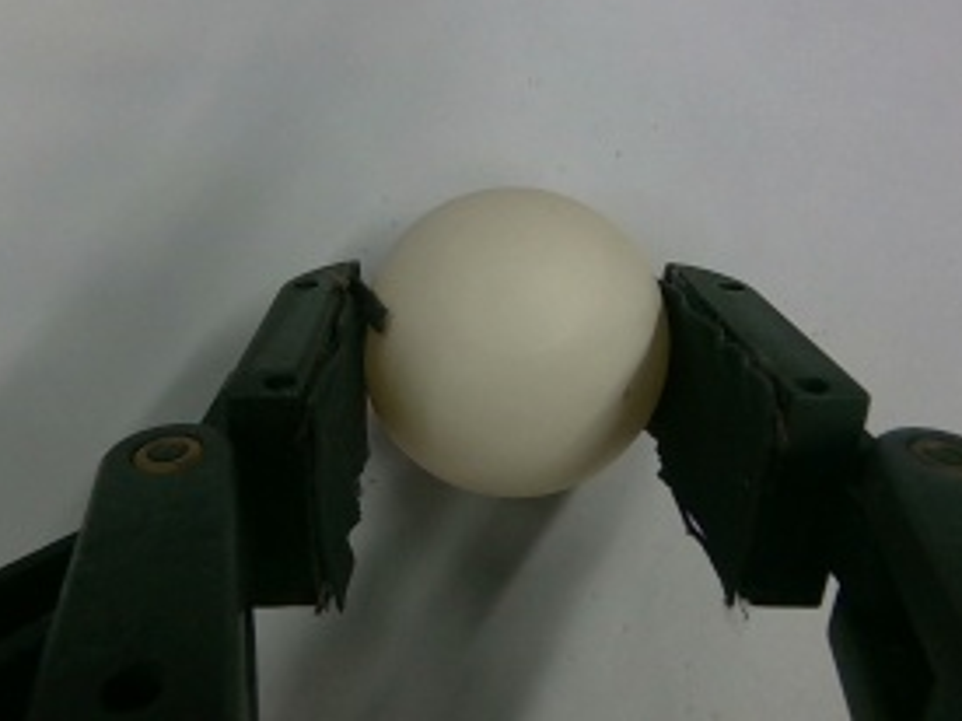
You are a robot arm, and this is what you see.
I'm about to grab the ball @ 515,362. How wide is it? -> 3.3 centimetres
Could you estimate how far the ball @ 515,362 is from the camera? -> 7.5 centimetres
